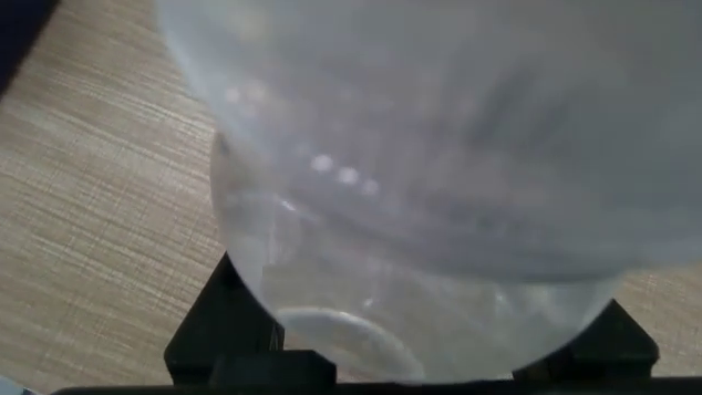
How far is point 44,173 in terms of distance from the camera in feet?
0.682

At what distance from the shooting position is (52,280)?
0.644 ft

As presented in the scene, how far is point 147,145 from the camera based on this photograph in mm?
213

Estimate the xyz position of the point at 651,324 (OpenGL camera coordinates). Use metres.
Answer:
(0.165, -0.070, -0.198)

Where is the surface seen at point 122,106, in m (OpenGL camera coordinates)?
(-0.139, 0.055, -0.217)

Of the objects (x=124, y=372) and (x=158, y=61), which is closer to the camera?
(x=124, y=372)

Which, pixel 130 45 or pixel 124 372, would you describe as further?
pixel 130 45

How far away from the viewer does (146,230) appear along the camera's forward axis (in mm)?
202

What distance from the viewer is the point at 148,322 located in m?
0.193

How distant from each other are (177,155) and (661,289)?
0.941 ft

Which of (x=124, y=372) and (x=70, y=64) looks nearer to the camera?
(x=124, y=372)

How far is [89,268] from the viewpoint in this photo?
19.8cm

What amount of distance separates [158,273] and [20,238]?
0.268 ft

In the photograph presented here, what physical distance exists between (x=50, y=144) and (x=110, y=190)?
4.8cm

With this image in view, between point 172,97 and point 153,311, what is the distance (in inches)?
4.93

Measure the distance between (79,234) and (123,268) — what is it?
0.109 ft

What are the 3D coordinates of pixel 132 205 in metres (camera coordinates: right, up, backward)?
(-0.125, -0.004, -0.205)

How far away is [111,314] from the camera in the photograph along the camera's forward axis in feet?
0.635

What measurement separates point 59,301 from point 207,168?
106 millimetres

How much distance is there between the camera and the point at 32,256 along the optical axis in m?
0.199

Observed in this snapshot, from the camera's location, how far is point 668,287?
0.664ft
